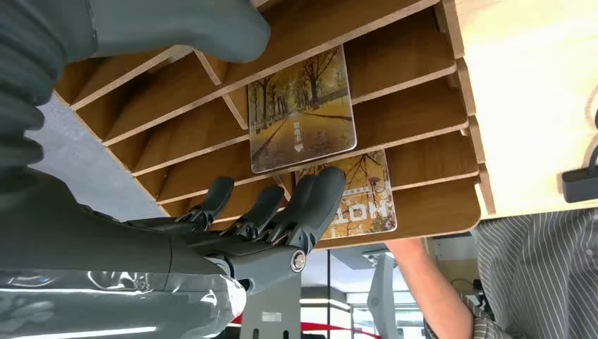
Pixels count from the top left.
The estimated depth of the spot at pixel 596,232 from the camera is 472 millimeters.
